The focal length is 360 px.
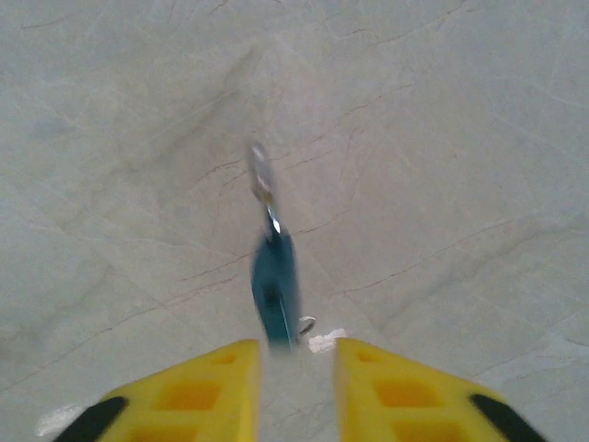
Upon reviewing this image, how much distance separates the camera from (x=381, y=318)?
167 millimetres

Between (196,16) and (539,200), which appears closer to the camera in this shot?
(196,16)

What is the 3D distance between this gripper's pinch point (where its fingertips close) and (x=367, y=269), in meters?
0.075

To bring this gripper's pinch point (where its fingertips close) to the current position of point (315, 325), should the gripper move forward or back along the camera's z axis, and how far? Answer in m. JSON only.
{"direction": "forward", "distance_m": 0.069}

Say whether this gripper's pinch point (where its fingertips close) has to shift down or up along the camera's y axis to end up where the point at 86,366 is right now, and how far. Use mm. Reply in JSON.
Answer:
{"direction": "down", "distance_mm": 24}

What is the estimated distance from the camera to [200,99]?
12.9 centimetres

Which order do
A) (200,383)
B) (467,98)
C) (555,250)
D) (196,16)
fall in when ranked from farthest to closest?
(555,250) → (467,98) → (196,16) → (200,383)

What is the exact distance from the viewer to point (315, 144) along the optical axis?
14.0 cm

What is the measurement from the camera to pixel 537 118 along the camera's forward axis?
155mm

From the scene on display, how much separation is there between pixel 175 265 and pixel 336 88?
0.093 m

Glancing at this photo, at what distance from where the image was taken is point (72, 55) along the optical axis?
0.388 ft

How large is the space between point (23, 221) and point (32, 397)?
0.075 metres

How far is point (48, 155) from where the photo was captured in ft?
0.409

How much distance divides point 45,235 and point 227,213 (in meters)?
0.067

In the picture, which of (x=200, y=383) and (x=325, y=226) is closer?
(x=200, y=383)

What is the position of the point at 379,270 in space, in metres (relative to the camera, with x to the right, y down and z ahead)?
(0.040, 0.021, 0.160)

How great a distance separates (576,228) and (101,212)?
21.3 centimetres

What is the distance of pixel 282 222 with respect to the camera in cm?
14.6

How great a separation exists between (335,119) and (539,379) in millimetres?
182

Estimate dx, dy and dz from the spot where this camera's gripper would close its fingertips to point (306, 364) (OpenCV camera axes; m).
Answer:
(0.006, 0.030, 0.073)

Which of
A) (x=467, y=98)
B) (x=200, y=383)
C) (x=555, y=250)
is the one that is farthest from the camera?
(x=555, y=250)

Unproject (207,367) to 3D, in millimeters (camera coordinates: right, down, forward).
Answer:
(-17, 30, 75)

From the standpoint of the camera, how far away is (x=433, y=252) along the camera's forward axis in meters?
0.163

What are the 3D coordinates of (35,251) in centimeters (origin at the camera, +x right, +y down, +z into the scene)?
(-9.4, 1.1, 13.2)

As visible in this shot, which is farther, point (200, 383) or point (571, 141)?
point (571, 141)

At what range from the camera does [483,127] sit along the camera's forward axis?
15.1 cm
